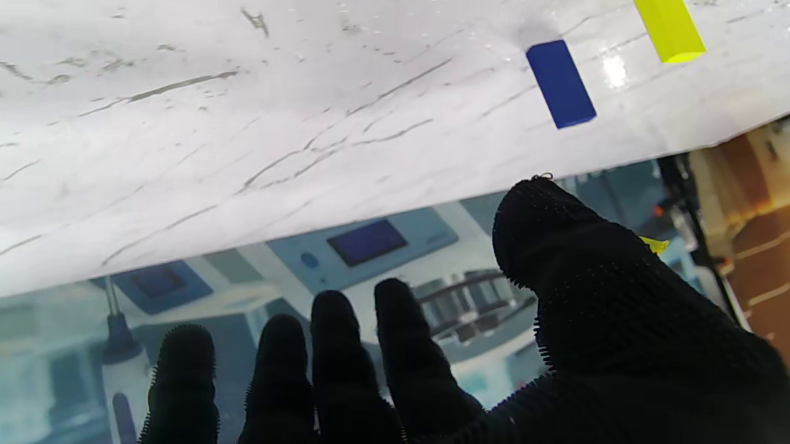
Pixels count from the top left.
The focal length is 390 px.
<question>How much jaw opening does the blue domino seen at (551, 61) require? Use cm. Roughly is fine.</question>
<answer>2 centimeters</answer>
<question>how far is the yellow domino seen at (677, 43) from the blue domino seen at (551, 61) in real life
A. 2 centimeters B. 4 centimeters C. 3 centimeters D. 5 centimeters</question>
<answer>D. 5 centimeters</answer>
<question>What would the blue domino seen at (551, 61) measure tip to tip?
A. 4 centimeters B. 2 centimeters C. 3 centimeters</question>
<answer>A. 4 centimeters</answer>
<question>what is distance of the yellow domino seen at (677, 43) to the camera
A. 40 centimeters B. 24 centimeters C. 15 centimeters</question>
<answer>C. 15 centimeters</answer>
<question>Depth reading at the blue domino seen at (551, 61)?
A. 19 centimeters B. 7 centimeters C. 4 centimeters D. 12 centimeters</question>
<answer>A. 19 centimeters</answer>
